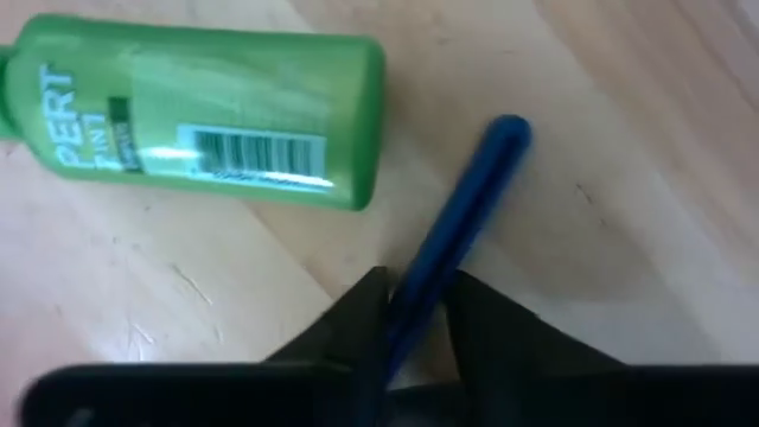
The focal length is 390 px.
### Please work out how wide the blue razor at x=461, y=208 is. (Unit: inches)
0.4 in

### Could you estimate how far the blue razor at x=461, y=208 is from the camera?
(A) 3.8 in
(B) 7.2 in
(A)

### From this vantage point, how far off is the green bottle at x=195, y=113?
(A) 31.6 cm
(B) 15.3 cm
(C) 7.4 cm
(C)

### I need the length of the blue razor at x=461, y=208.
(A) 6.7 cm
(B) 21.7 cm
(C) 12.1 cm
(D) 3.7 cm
(A)

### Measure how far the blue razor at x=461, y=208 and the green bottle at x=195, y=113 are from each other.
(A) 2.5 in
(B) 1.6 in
(A)

